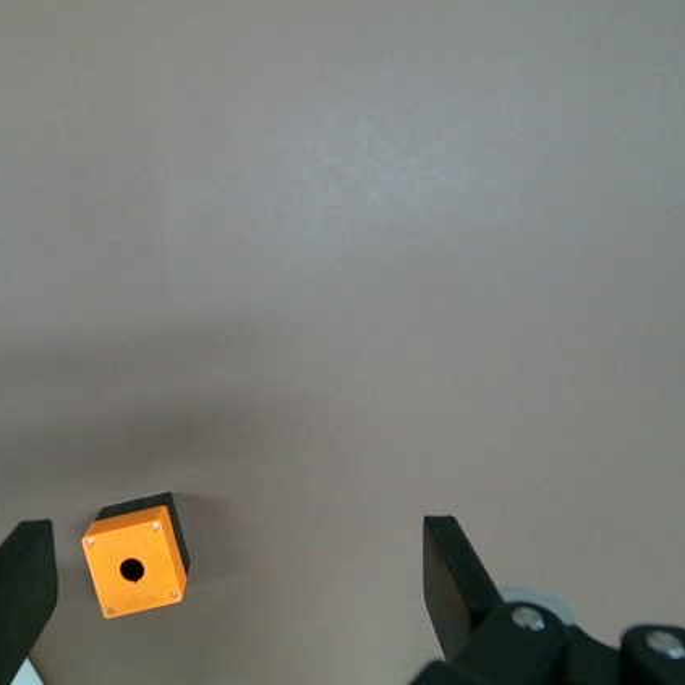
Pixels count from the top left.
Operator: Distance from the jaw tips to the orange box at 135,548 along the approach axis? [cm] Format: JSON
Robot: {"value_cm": 36.3}
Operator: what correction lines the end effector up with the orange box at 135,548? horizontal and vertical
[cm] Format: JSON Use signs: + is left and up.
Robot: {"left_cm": 11.3, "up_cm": -20.2}
